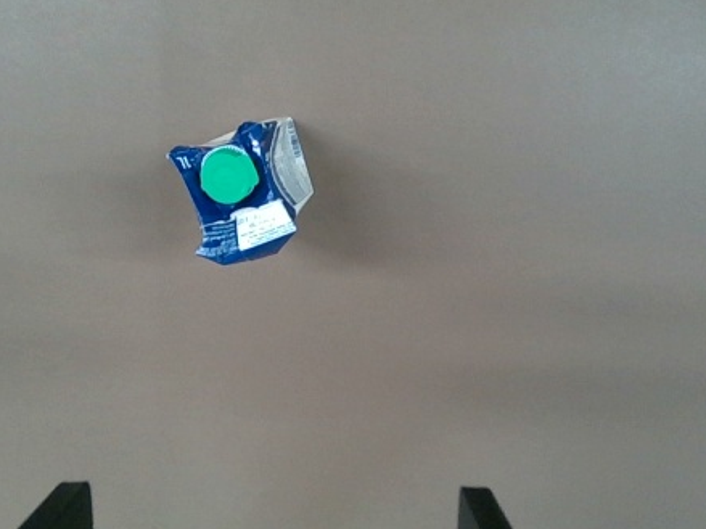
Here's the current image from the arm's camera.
camera range to the spot at pixel (156, 471) (centimeters):
62.4
range to the spot at pixel (44, 229) (centimeters):
56.2
the spot at pixel (602, 409) distance from lens (centimeters):
62.0
the spot at pixel (402, 126) z distance from camera (centimeters):
55.1
